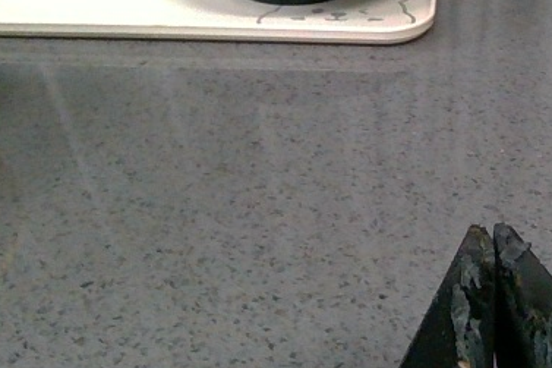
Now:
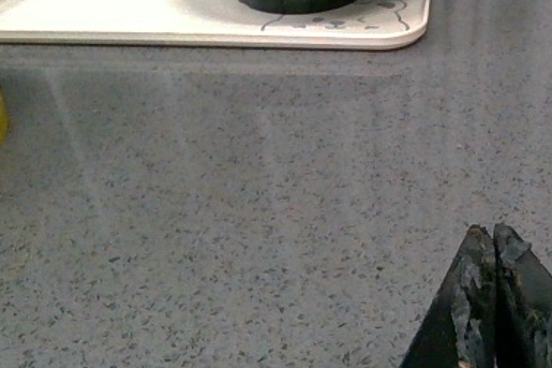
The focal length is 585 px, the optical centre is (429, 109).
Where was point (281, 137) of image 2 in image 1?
[276, 141]
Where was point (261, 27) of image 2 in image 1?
[257, 19]
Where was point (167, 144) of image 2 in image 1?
[152, 149]
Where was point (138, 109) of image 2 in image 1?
[122, 109]
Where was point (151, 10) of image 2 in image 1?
[141, 1]
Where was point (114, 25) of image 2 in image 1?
[102, 17]
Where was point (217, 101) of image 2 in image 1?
[207, 101]
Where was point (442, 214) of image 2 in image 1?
[452, 232]
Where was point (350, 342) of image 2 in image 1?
out of view
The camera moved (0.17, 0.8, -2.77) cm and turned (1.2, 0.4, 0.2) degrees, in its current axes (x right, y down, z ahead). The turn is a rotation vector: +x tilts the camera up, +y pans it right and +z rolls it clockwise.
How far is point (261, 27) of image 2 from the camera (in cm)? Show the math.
Same point in image 1: (257, 19)
Lens distortion: small
Without the rotation = (257, 19) rotated by (-1.2, -0.4, -0.2) degrees = (253, 32)
Shift in x = 253 - 261 = -8 px, too small to triangulate
Depth by eye ~ 46.0 cm
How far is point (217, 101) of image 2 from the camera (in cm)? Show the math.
Same point in image 1: (207, 101)
Lens distortion: small
Without the rotation = (207, 101) rotated by (-1.2, -0.4, -0.2) degrees = (202, 114)
Shift in x = 202 - 217 = -15 px
Pixels from centre = 202 - 429 = -227 px
Depth = (focal length * move right - pixels from centre * move ahead) / shift = (585 * 0.17 - (-227) * (-2.77)) / (-15) = (99.45 - 628.79) / (-15) = -529.34 / (-15) = 35.3 cm
